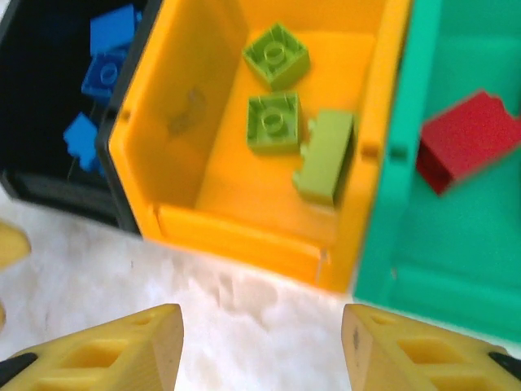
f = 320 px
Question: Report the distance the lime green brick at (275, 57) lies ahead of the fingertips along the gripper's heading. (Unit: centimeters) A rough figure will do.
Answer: About 16 centimeters.

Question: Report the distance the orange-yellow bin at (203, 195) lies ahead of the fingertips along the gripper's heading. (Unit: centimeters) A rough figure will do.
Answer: About 13 centimeters.

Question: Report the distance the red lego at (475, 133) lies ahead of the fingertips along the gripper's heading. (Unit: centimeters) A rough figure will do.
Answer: About 8 centimeters.

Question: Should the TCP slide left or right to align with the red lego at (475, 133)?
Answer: Right.

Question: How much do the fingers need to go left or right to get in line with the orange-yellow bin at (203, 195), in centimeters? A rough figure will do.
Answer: Left: 4 centimeters.

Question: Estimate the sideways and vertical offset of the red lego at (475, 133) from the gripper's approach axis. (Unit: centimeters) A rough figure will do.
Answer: Right: 10 centimeters, up: 4 centimeters.

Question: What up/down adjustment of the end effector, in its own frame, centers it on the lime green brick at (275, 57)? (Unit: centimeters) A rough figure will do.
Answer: Up: 6 centimeters.

